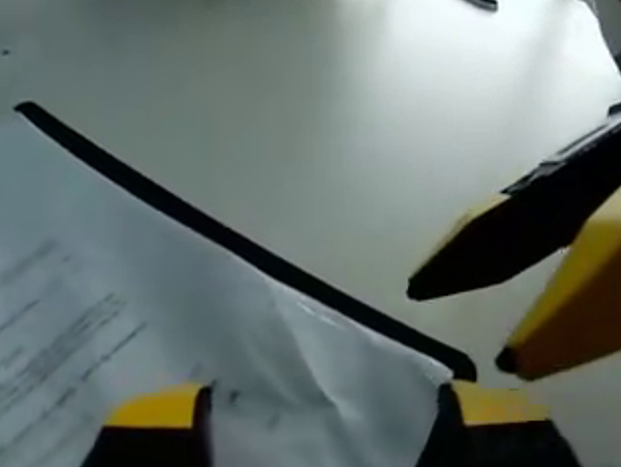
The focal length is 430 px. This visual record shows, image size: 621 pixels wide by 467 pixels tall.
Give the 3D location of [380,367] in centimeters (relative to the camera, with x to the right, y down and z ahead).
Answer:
(2.4, 4.7, 14.1)

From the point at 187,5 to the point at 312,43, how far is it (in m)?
0.173

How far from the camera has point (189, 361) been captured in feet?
0.437

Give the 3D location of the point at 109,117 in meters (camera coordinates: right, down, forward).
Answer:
(-0.130, -0.071, 0.243)

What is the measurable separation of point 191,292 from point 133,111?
156 mm

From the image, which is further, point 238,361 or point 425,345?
point 425,345

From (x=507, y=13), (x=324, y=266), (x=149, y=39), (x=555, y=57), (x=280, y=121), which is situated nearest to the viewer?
(x=324, y=266)

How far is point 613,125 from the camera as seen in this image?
11.7cm

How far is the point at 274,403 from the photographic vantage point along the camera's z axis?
0.411ft

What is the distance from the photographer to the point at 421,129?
0.275 metres

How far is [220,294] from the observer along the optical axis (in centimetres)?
15.3

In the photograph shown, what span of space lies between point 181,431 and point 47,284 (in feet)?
0.321

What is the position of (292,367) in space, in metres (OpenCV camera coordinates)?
(-0.006, 0.044, 0.135)

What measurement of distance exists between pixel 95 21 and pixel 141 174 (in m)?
0.282

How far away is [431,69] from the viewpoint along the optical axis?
0.355 m

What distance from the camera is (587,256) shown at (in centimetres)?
6.7

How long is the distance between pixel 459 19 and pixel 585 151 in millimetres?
490

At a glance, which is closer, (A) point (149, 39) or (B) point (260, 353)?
(B) point (260, 353)

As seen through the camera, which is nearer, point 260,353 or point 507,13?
point 260,353

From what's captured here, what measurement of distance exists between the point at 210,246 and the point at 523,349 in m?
0.132

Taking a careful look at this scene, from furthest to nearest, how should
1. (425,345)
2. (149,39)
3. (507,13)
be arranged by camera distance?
(507,13), (149,39), (425,345)

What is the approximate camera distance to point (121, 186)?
0.199m

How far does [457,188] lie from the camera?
234mm
